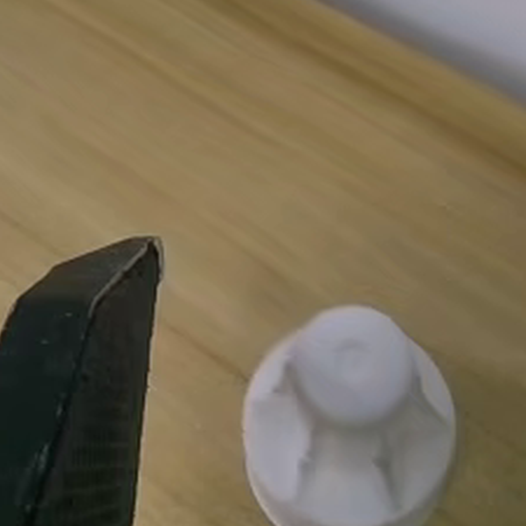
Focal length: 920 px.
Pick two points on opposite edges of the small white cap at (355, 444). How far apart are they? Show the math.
Physical size ≈ 3.8 cm
Opposite edges: (266, 355), (428, 517)
Size in the image = sqrt((428 - 266)^2 + (517 - 355)^2) = 229 px
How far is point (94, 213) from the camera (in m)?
0.190
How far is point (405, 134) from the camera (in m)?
0.209
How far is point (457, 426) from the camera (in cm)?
16.7
